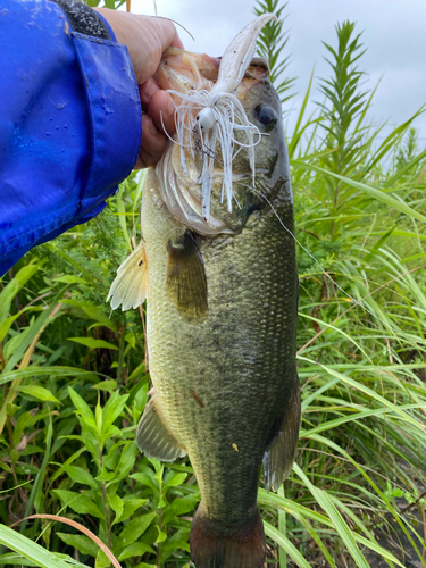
longest side of the white rubber skirt lure located at x=220, y=116	135 millimetres.
